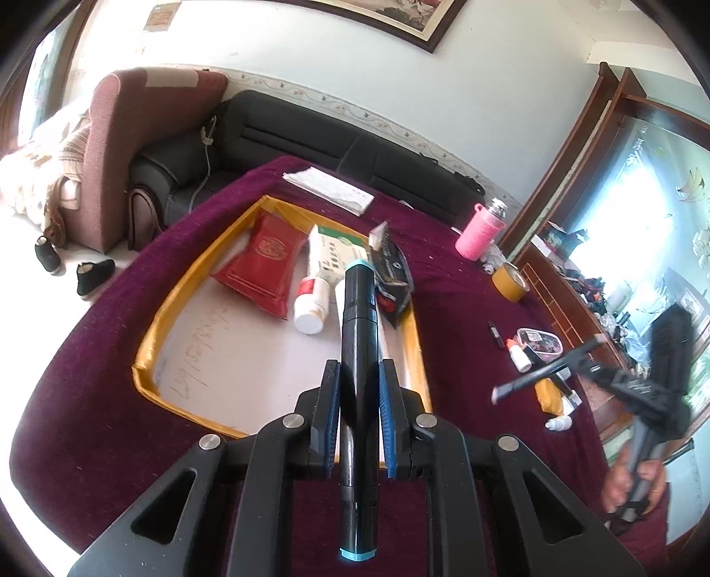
Input: Could you estimate how much farther the yellow tape roll seen at (510, 282) is from the camera than the yellow-rimmed tray seen at (151, 337)?
Output: 480 millimeters
Input: Would you say the red packet seen at (262, 266) or the black sofa seen at (311, 138) is farther from the camera?
Output: The black sofa
Input: How far is the white-and-green box seen at (333, 253) from where the picture was taken?
Output: 314 millimeters
Input: the depth at the black packet seen at (393, 275)?
Output: 325 millimeters
